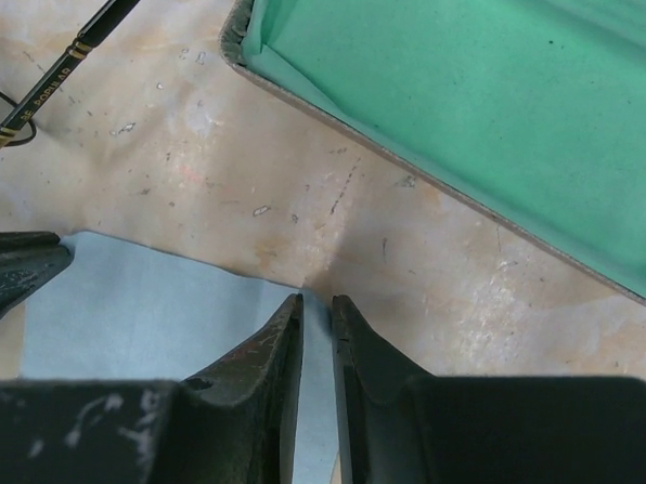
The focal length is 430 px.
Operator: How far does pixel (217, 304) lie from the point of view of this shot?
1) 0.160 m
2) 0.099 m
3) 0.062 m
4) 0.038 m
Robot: 1) 0.160 m
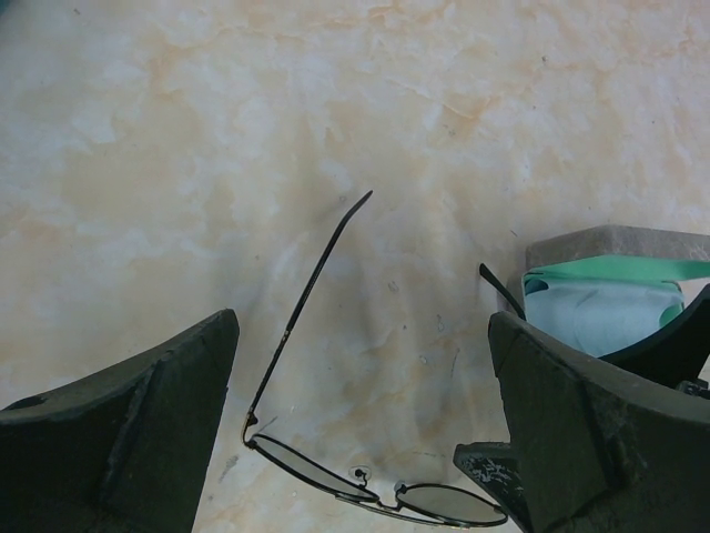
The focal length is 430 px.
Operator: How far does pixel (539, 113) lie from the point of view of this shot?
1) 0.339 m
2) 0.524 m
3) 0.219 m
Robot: 1) 0.339 m
